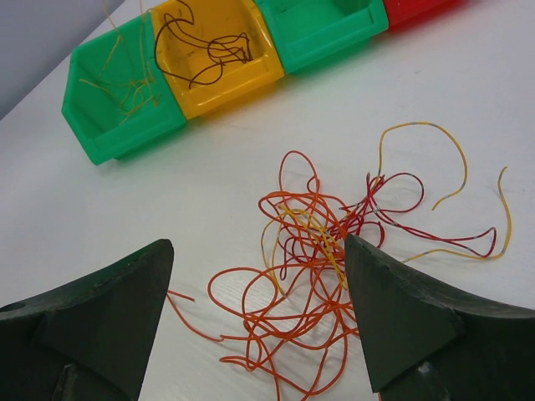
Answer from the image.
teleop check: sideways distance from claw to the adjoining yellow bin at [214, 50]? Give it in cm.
left: 7.1
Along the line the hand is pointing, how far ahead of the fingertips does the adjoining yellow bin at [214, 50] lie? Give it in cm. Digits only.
38.4
